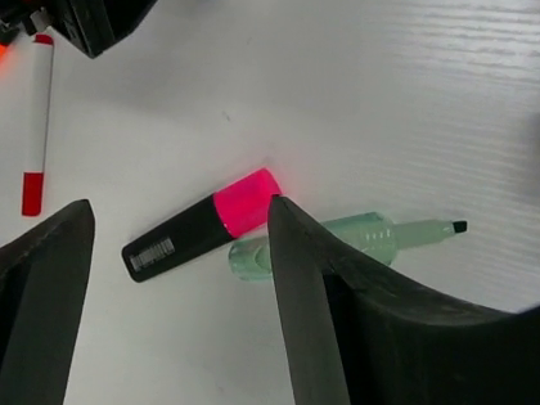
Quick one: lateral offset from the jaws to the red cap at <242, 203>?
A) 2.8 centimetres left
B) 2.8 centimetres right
B)
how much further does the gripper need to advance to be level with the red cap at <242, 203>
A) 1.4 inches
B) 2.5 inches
B)
